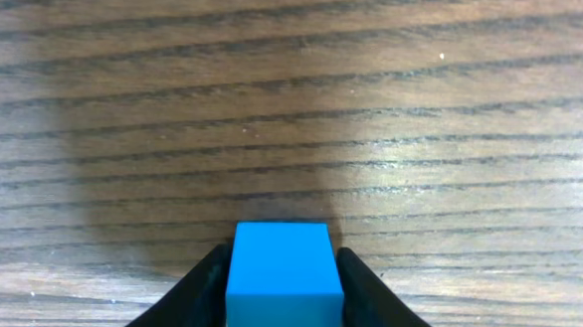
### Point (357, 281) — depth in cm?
7.3

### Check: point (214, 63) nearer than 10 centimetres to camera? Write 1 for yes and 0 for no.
1

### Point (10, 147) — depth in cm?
8.0

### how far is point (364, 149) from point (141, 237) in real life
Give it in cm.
6.7

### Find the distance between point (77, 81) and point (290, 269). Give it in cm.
6.6

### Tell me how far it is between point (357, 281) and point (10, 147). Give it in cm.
9.2

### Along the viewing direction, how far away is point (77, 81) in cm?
7.4

